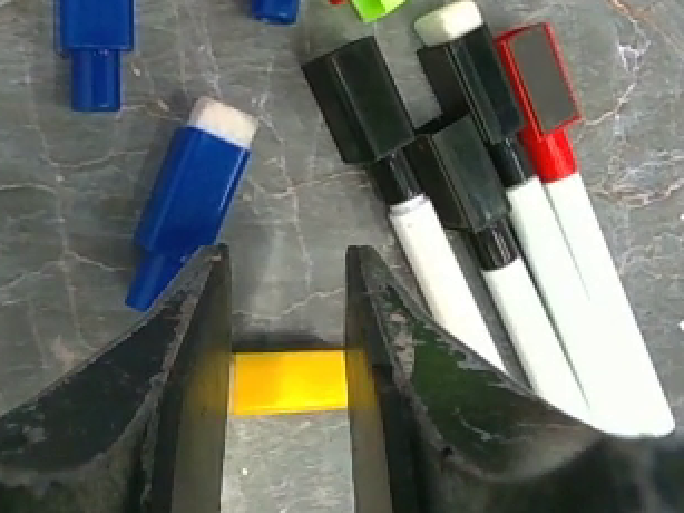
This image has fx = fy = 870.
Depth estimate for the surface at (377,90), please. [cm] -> about 16.8 centimetres
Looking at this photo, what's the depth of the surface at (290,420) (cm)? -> about 17.9 centimetres
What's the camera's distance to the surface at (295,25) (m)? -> about 0.172 metres
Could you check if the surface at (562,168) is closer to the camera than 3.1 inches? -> no
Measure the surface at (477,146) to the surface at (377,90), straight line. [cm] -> about 2.5 centimetres
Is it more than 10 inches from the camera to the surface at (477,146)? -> no
